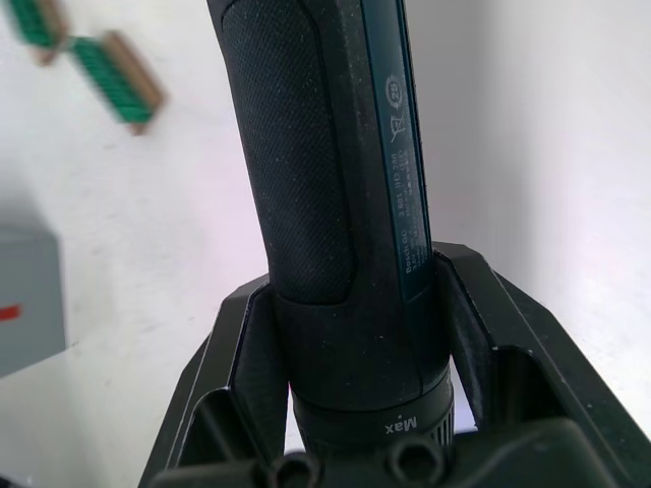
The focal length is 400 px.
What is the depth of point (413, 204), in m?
0.073
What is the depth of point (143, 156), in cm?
18.7
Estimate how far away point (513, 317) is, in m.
0.063
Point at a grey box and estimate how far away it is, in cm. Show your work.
Pixel: (25, 295)
Edges: (33, 229), (33, 363)
Span in pixels = 363 - 229 = 134 px
True span ≈ 8.0 cm
Depth = focal length × true span / span in pixels = 400 × 8.0 / 134 = 23.9 cm
